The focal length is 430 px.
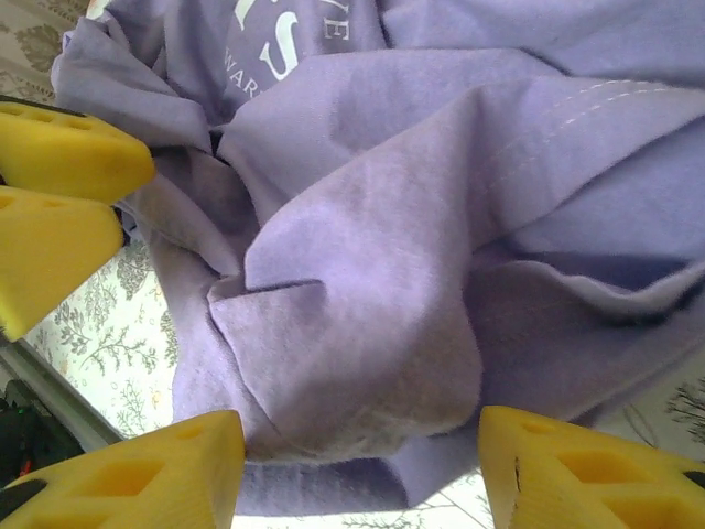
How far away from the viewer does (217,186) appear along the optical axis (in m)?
0.20

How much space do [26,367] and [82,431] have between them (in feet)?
0.47

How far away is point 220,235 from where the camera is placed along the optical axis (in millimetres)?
178

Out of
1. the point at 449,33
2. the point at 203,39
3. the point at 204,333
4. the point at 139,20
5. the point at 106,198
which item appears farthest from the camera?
the point at 139,20

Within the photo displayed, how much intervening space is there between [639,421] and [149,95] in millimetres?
228

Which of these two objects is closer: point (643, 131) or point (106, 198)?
point (643, 131)

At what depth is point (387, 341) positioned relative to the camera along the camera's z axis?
0.09 metres

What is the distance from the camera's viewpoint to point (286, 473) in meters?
0.11

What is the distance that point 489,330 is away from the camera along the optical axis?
4.81 inches

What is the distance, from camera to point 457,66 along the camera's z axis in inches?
5.69

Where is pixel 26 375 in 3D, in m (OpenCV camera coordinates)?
(-0.320, 0.108, 0.413)

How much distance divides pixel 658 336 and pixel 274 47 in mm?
186

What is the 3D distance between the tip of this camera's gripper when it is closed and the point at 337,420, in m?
0.006

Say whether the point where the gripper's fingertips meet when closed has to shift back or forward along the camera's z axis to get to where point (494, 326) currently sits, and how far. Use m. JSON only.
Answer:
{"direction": "forward", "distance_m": 0.029}

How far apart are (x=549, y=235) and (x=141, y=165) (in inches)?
6.14

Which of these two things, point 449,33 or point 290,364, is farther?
point 449,33

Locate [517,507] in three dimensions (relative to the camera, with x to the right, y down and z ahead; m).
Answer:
(0.028, 0.043, 0.075)

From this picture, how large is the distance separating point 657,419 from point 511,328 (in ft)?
0.14

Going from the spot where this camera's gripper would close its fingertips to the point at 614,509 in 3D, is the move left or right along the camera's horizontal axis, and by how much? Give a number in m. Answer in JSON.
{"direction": "right", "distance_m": 0.034}

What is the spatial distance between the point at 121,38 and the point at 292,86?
0.16 meters

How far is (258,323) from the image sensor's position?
111 millimetres

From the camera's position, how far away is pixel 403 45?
0.16 m

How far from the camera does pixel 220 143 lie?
0.670ft

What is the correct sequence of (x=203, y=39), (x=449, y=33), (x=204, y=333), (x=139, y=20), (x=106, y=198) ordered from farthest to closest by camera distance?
(x=139, y=20) > (x=203, y=39) > (x=106, y=198) > (x=449, y=33) > (x=204, y=333)

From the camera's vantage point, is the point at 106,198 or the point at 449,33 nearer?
the point at 449,33

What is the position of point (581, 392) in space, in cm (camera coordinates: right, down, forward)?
(5.6, 3.2, 10.6)

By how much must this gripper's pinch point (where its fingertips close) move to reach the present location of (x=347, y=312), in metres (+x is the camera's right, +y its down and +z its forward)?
(-0.003, -0.024, 0.009)
